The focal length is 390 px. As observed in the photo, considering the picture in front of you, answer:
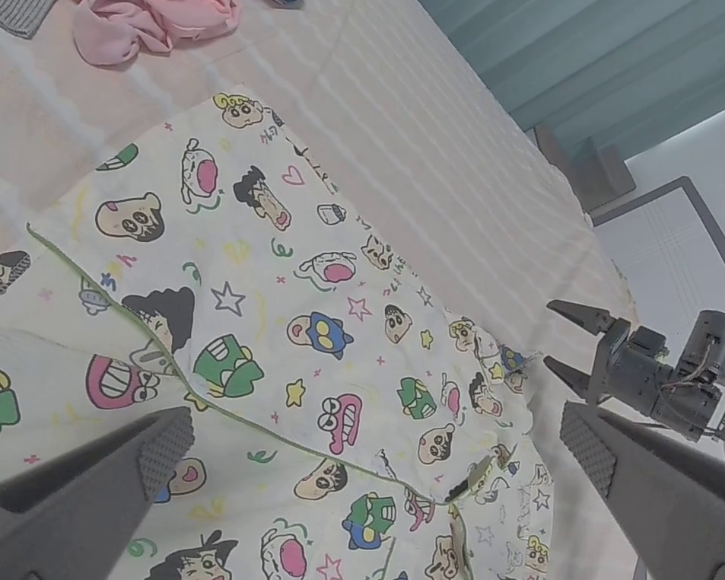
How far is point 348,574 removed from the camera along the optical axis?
27.6 cm

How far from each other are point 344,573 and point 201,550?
11.7 centimetres

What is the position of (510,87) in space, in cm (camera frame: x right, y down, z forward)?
(60.3, -80.5, 139.6)

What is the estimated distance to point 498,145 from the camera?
3.123ft

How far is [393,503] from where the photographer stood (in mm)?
326

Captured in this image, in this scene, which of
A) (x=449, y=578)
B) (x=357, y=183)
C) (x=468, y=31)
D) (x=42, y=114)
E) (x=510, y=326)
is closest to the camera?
(x=42, y=114)

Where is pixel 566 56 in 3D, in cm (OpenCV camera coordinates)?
(78.9, -87.0, 122.6)

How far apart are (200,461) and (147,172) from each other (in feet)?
0.661

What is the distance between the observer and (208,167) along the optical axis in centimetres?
30.1

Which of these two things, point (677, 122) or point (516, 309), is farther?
point (677, 122)

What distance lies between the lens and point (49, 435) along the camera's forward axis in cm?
17.7

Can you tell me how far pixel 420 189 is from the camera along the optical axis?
21.74 inches

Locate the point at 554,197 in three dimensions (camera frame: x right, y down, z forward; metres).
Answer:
(0.538, -0.245, 1.007)

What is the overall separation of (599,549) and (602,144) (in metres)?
1.605

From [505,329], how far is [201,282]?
1.526 ft

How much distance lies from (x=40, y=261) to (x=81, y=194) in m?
0.053

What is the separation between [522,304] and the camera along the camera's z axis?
2.194 ft

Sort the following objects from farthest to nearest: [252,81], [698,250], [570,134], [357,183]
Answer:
1. [570,134]
2. [698,250]
3. [357,183]
4. [252,81]

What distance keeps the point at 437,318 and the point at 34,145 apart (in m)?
0.416

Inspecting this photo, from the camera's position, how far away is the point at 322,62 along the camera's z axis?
0.482 m

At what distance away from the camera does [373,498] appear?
314 millimetres

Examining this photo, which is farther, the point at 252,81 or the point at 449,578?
the point at 252,81
